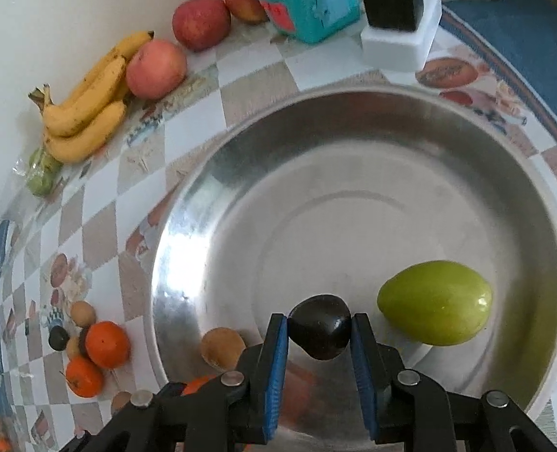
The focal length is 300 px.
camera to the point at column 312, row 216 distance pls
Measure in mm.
179mm
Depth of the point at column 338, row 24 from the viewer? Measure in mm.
229mm
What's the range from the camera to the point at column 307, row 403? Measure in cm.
14.0cm
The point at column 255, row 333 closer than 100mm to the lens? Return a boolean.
false
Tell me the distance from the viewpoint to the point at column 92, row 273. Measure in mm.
251mm
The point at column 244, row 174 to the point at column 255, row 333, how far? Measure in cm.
10.1cm
